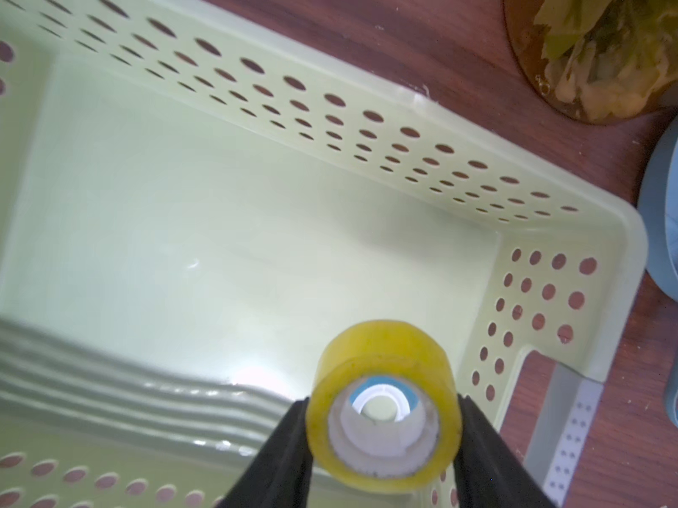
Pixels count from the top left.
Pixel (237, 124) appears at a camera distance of 0.173m.
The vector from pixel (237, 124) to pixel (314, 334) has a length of 0.127m.
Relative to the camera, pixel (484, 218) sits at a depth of 0.168m.
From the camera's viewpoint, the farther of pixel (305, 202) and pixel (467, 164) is pixel (305, 202).
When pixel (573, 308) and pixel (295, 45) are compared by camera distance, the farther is pixel (573, 308).
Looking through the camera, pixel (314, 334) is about 0.187m away.
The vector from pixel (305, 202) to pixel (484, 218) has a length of 0.112m.
